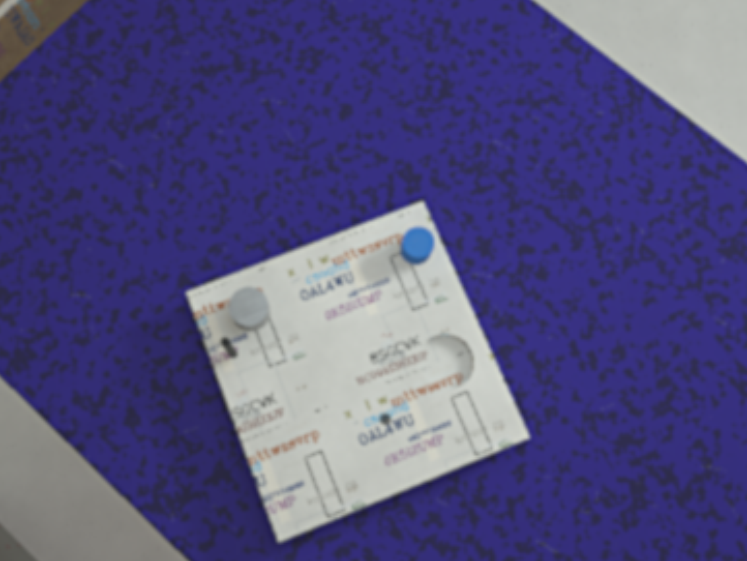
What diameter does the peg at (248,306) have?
about 2.9 centimetres
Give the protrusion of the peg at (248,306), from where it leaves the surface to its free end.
about 2.2 centimetres
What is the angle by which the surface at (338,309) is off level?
about 0 deg
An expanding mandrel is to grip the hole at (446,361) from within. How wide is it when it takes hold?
about 4.2 centimetres
